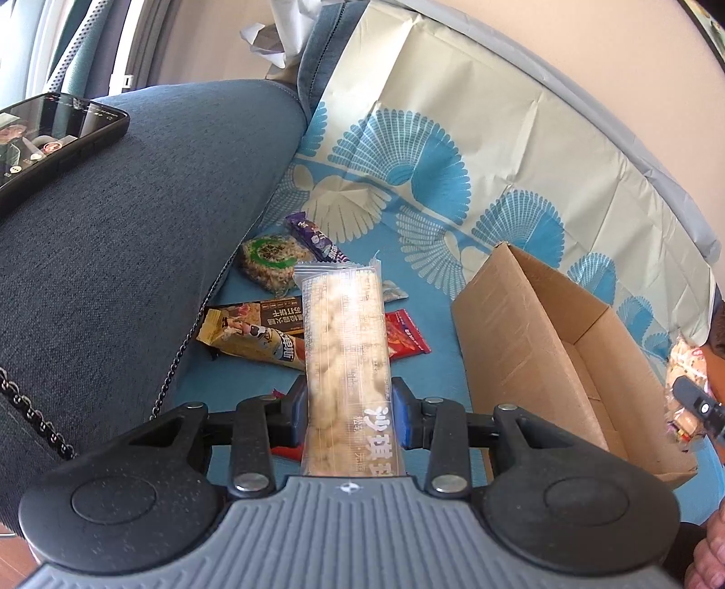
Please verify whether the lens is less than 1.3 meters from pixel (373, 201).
Yes.
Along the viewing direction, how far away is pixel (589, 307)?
Approximately 47.0 centimeters.
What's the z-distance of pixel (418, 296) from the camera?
Its depth is about 47.5 centimeters.
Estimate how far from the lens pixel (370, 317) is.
Pixel (370, 317) sits about 15.0 centimeters away.
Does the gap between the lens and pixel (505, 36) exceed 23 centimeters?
Yes.
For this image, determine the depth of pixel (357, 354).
14.2 centimeters or so.
